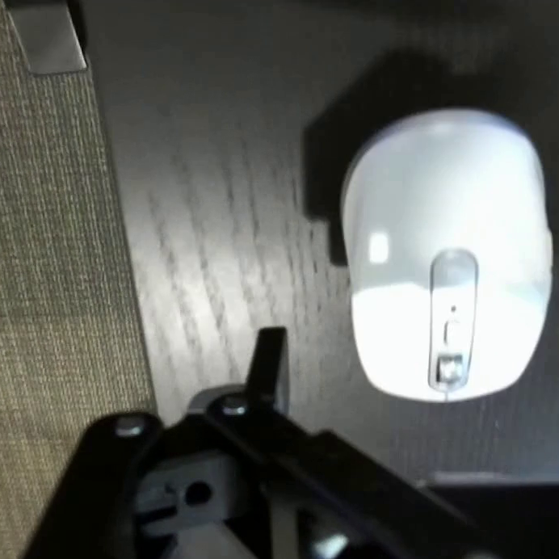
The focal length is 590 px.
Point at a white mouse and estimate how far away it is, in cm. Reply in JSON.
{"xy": [443, 196], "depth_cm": 16.1}
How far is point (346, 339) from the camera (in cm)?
21.2
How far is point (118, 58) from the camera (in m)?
0.180
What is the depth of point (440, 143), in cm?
15.8
